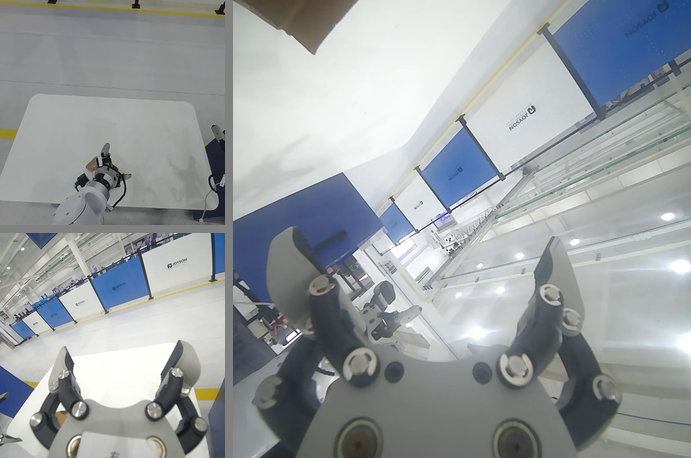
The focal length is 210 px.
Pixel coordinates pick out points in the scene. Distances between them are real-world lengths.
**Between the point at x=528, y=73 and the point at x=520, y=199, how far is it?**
3.91 m

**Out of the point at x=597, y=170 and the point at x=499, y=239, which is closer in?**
the point at x=597, y=170

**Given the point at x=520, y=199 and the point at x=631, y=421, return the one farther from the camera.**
the point at x=520, y=199

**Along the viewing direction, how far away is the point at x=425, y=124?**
2.63 m

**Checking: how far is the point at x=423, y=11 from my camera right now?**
0.28 m

